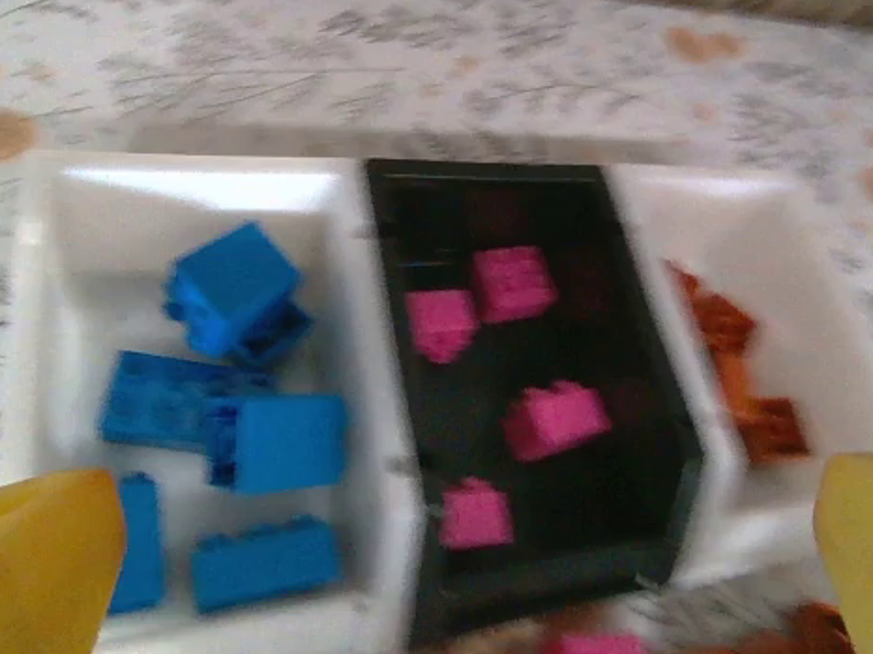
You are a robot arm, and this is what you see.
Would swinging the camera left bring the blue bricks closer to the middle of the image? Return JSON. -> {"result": "yes"}
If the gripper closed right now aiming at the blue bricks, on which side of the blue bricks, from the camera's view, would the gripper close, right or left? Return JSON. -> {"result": "right"}
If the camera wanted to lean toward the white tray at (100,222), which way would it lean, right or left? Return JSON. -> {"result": "left"}
